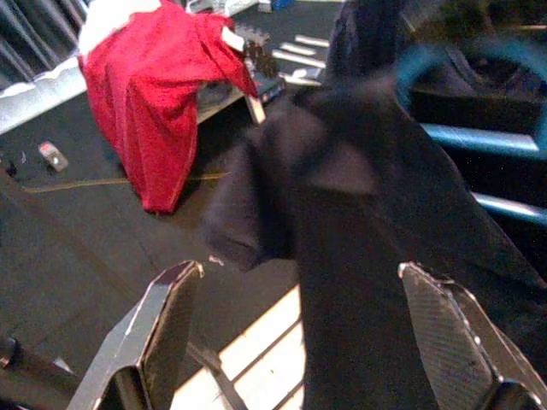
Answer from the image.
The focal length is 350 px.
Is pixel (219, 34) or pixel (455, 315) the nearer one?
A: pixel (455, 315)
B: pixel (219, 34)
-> A: pixel (455, 315)
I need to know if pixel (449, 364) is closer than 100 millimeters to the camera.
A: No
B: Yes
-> B: Yes
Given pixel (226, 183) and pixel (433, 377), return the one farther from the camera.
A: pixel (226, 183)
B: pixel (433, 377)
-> A: pixel (226, 183)
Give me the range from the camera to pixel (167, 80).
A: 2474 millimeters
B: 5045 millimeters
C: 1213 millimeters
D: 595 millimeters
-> C: 1213 millimeters
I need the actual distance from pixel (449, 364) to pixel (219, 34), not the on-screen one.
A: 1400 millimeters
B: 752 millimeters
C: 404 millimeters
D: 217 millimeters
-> A: 1400 millimeters
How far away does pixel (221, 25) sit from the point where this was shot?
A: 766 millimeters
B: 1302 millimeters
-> B: 1302 millimeters
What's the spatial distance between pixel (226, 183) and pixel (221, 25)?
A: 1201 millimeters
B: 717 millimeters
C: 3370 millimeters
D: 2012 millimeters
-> A: 1201 millimeters
